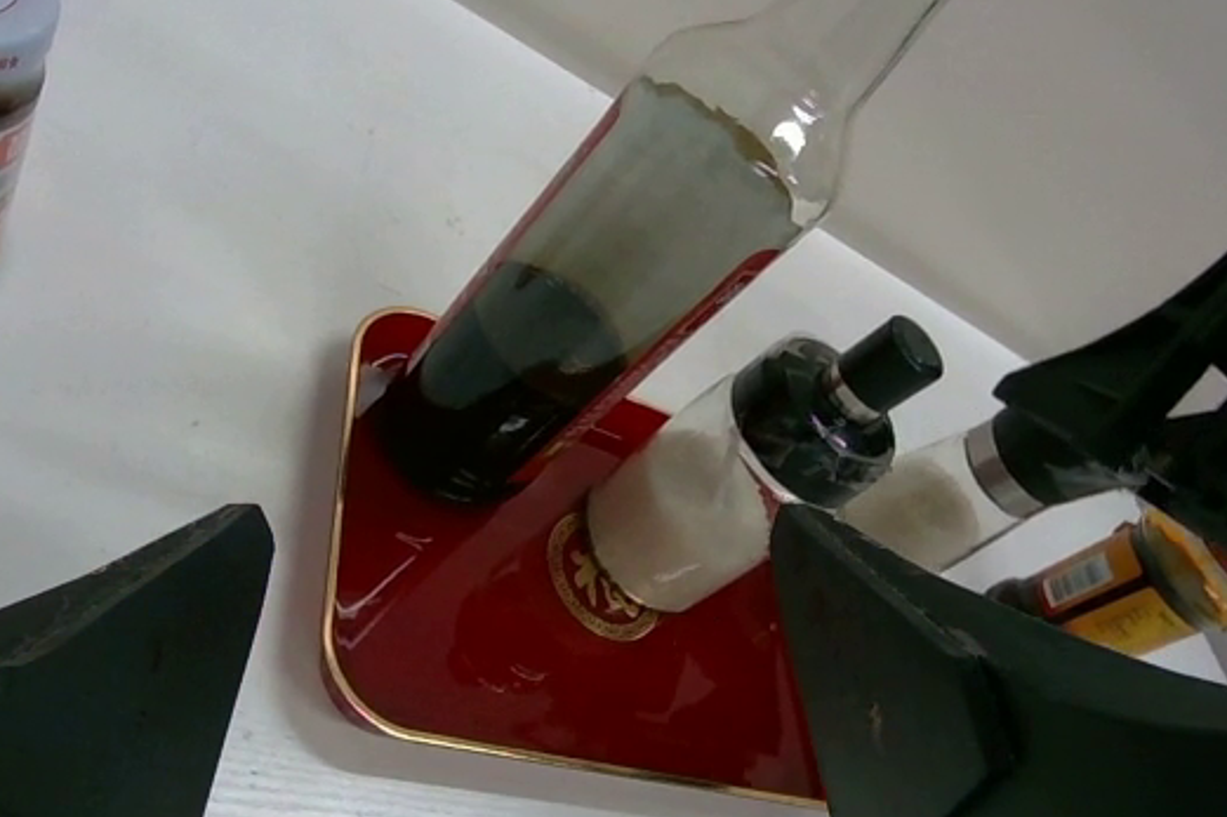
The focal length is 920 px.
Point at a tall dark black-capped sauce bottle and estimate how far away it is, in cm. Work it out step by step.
Location: (707, 168)
Edges: (626, 90), (804, 232)
Size in pixels = √((804 − 626)² + (232 − 90)²) = 228 px
Physical size ≈ 6.0 cm
Depth = focal length × physical size / size in pixels = 920 × 6.0 / 228 = 24.2 cm
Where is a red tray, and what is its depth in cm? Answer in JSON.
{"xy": [476, 634], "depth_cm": 31.1}
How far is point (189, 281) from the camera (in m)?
0.328
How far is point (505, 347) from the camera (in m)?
0.283
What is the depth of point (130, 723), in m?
0.102
